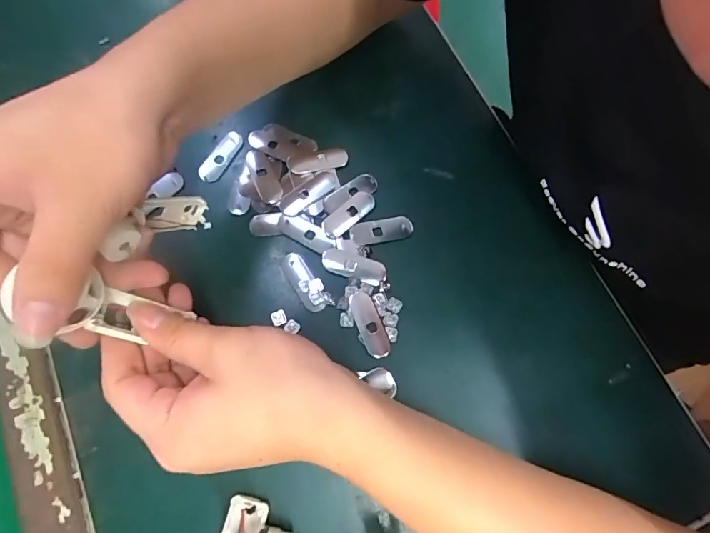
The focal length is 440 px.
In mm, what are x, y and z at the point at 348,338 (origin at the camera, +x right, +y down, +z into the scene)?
(-5, 53, 327)

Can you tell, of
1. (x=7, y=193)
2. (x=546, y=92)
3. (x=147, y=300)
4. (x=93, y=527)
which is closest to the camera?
(x=7, y=193)

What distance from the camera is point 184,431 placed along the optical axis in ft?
0.68

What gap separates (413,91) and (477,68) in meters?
0.12

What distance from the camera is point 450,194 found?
36.6 centimetres

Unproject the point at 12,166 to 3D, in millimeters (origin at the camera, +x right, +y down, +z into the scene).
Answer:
(-146, -43, 187)

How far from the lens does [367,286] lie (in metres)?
0.34

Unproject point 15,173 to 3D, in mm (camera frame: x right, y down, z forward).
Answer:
(-145, -40, 188)

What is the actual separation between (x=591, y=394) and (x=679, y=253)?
0.12 meters

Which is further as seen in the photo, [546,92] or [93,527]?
[546,92]

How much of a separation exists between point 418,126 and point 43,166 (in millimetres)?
283

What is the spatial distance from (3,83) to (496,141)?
435mm

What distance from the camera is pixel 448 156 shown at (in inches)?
14.68

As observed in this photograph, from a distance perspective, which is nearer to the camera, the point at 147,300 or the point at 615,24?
the point at 147,300

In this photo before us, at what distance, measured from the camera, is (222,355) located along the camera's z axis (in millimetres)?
223

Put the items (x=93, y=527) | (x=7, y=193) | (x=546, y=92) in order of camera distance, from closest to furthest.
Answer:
(x=7, y=193)
(x=93, y=527)
(x=546, y=92)

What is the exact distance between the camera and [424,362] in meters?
0.33

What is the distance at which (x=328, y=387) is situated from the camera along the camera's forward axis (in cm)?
22.0

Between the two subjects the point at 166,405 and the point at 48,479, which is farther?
the point at 48,479

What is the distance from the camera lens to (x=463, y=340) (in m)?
0.33

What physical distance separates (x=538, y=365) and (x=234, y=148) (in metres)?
0.30

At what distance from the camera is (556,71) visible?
1.121 ft

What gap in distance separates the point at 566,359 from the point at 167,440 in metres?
0.27
